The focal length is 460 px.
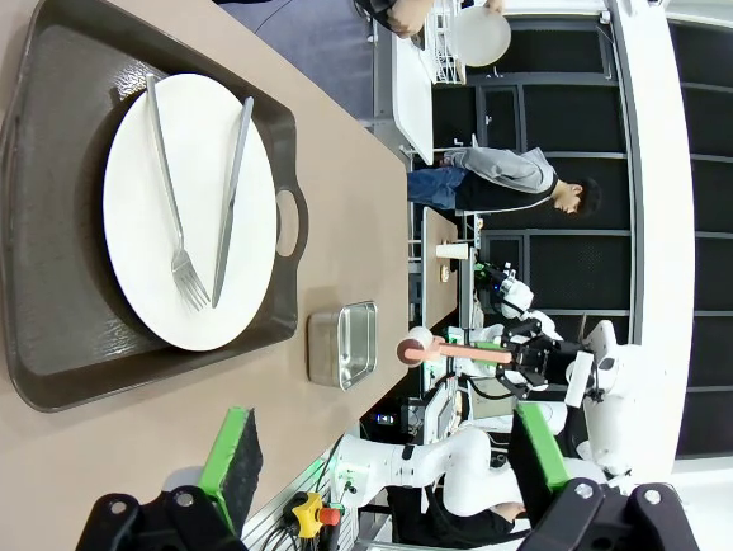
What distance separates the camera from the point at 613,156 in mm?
4221

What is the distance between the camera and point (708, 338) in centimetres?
370.5

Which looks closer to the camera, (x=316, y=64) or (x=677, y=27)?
(x=316, y=64)

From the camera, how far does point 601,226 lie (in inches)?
169.70

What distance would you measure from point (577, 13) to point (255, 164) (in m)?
5.094

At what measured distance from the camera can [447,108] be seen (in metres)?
4.977

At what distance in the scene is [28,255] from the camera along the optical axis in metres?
0.251

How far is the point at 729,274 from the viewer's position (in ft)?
11.817

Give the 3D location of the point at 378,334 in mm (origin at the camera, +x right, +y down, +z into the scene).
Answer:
(27, 131, 1020)

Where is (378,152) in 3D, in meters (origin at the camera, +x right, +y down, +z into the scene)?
(0.027, -0.281, 1.033)

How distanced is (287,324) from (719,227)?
4.781 metres

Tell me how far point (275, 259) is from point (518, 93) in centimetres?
482.2

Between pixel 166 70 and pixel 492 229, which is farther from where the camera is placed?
pixel 492 229

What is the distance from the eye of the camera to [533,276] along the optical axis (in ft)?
15.191

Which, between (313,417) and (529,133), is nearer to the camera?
(313,417)

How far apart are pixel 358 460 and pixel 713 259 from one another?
171.73 inches

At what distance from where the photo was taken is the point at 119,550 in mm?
80
